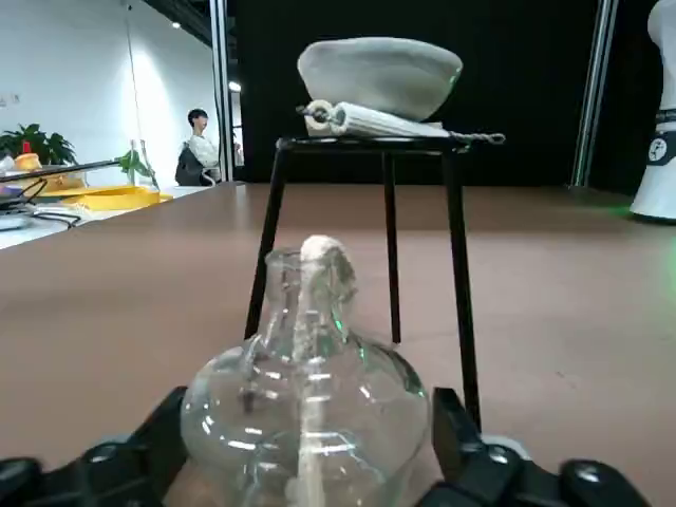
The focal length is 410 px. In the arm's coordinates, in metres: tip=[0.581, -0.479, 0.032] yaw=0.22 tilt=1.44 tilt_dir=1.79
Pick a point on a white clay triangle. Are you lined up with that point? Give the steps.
White clay triangle: at (370, 120)
Where the gripper would land if lowered straight down: (320, 465)
Error right in the image ≈ 0.020 m
Error up in the image ≈ 0.012 m
Image right, in the arm's axes = (cos(yaw), sin(yaw)) = (cos(0.22), sin(0.22)) = (0.976, 0.218)
Image up, in the arm's axes = (-sin(yaw), cos(yaw)) = (-0.218, 0.976)
Move = error right * image right + error up * image up = 0.020 * (0.976, 0.218) + 0.012 * (-0.218, 0.976) = (0.017, 0.016) m
Target = tip + move = (0.581, -0.479) + (0.017, 0.016) = (0.598, -0.463) m
Length of the move = sqrt(0.017^2 + 0.016^2) = 0.023 m
Lined up (within 0.02 m)? 0.023 >= 0.02, so no
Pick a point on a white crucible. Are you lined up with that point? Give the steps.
White crucible: at (379, 74)
Where the gripper would land if lowered straight down: (320, 465)
Error right in the image ≈ 0.023 m
Error up in the image ≈ 0.016 m
Image right, in the arm's axes = (cos(yaw), sin(yaw)) = (cos(0.22), sin(0.22)) = (0.976, 0.218)
Image up, in the arm's axes = (-sin(yaw), cos(yaw)) = (-0.218, 0.976)
Move = error right * image right + error up * image up = 0.023 * (0.976, 0.218) + 0.016 * (-0.218, 0.976) = (0.019, 0.021) m
Target = tip + move = (0.581, -0.479) + (0.019, 0.021) = (0.600, -0.458) m
Length of the move = sqrt(0.019^2 + 0.021^2) = 0.028 m
Lined up (within 0.02 m)? 0.028 >= 0.02, so no
